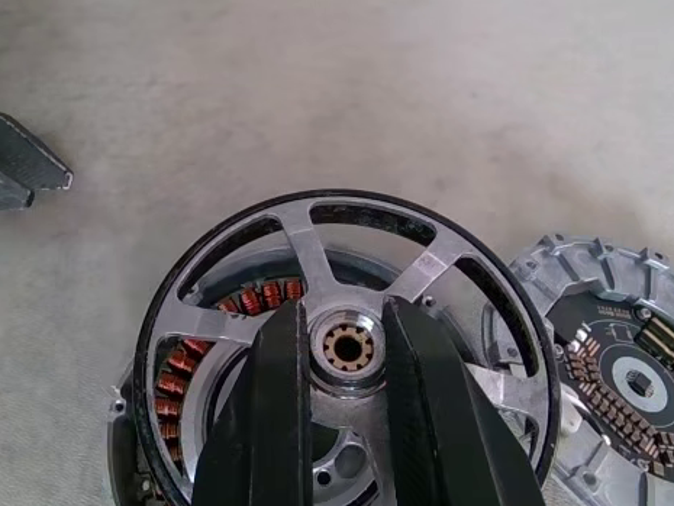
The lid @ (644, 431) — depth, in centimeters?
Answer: 16.0
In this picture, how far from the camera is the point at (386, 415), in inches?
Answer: 3.6
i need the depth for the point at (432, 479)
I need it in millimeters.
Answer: 67
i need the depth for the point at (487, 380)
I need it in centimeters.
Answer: 10.6
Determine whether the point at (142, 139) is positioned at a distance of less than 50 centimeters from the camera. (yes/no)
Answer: Yes
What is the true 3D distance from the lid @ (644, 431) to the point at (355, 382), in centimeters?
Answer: 10.6
